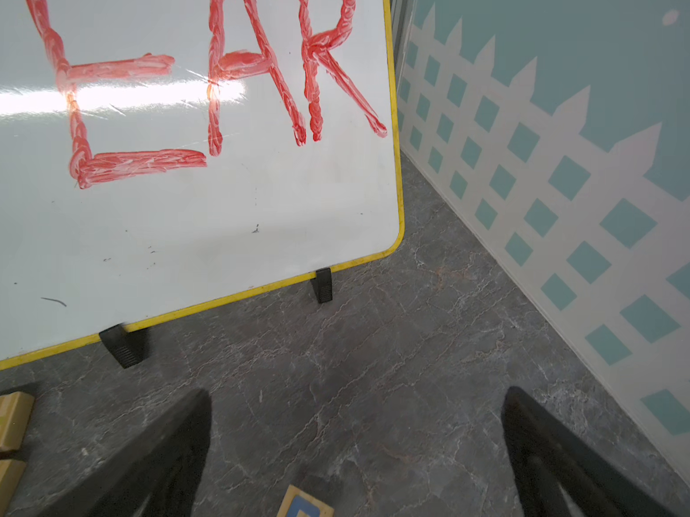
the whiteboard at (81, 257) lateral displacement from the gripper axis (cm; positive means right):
-18.6
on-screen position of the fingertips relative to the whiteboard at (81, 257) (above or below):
below
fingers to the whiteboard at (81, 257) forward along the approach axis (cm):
11.0
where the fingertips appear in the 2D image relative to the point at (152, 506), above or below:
above
